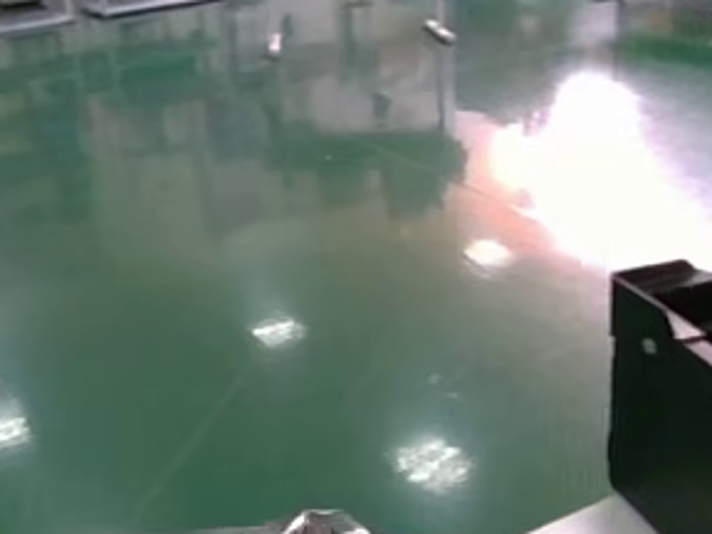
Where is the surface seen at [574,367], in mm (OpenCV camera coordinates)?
(483, 220, 2205)

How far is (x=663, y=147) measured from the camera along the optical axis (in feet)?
11.370

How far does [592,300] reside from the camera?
2.490m

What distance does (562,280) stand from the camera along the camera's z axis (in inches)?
102.19

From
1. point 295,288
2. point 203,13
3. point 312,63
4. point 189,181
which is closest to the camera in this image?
point 295,288

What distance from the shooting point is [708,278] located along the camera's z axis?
656mm

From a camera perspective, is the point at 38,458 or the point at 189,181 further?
the point at 189,181

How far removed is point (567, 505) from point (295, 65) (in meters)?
3.309

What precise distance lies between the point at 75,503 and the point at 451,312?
1034 millimetres

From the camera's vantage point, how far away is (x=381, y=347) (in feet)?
7.605

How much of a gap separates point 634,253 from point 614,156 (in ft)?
2.487

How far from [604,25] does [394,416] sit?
362.4 cm

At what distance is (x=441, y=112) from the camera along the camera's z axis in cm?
394.6

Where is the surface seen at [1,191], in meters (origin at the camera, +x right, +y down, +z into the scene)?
(-1.254, -0.266, 3.354)

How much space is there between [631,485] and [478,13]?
5.104 meters

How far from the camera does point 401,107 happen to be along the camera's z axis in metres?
4.039

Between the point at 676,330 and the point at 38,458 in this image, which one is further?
the point at 38,458

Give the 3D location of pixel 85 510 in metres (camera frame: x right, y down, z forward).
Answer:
(-0.510, 0.457, 1.828)

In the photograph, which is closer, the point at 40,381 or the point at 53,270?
the point at 40,381

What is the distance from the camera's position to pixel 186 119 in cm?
400.5

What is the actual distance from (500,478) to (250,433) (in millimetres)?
517

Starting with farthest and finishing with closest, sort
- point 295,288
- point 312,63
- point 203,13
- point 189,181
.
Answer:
point 203,13 > point 312,63 > point 189,181 > point 295,288

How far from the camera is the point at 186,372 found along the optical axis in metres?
2.261
